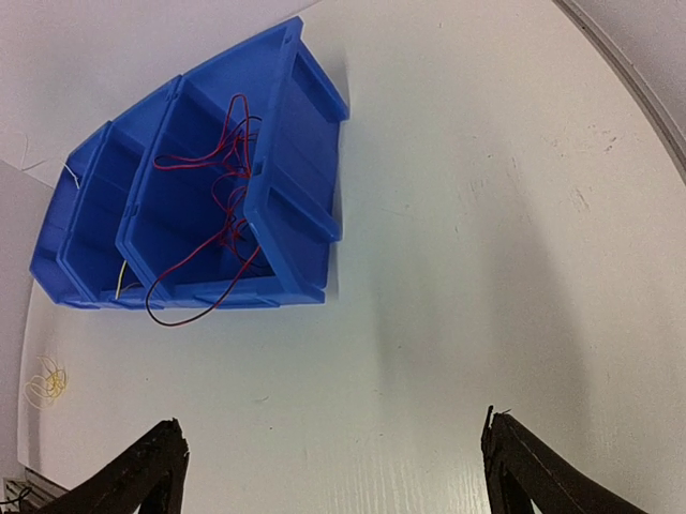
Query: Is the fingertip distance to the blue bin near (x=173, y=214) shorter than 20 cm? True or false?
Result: False.
